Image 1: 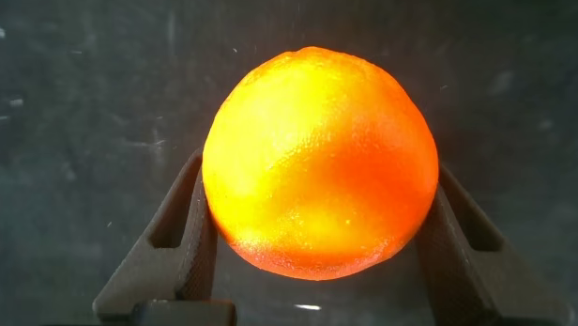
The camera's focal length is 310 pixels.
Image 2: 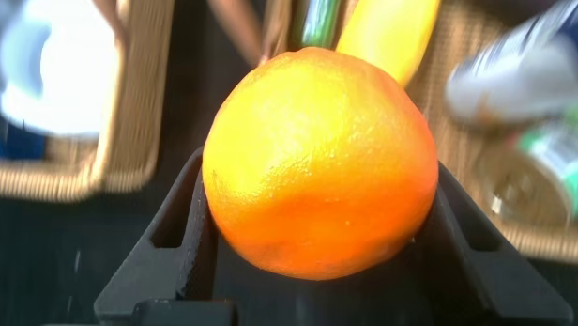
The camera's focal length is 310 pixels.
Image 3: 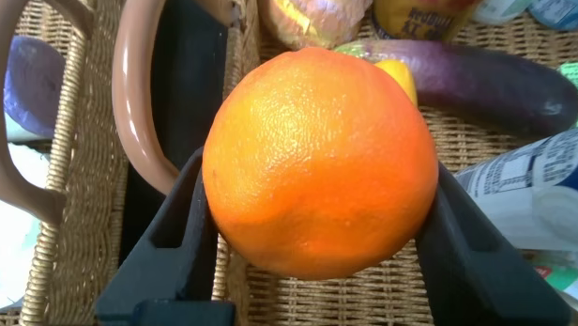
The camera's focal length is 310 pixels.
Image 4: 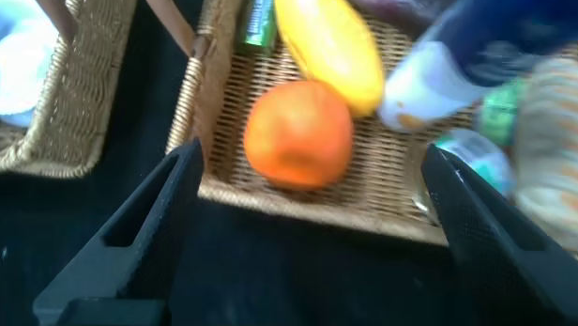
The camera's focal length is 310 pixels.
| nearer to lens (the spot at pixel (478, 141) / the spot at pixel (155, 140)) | the spot at pixel (478, 141) |
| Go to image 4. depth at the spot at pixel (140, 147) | 10.0 inches |
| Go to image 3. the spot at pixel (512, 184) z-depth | 5.3 inches |
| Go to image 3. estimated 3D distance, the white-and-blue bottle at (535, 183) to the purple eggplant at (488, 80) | 3.6 inches |
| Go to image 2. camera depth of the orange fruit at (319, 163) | 2.9 inches |
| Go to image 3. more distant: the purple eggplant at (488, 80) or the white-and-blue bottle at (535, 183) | the purple eggplant |
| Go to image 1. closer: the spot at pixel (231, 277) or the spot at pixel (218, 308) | the spot at pixel (218, 308) |
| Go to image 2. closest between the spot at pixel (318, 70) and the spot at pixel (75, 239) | the spot at pixel (318, 70) |
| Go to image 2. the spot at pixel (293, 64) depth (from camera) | 3.3 inches |
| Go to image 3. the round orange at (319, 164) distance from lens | 3.0 inches |
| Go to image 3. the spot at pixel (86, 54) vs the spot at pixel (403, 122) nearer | the spot at pixel (403, 122) |
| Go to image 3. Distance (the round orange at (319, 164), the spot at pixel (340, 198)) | 0.4 inches |
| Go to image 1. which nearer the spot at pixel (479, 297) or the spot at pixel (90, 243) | the spot at pixel (479, 297) |
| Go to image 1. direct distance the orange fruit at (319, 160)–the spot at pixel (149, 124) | 5.2 inches |
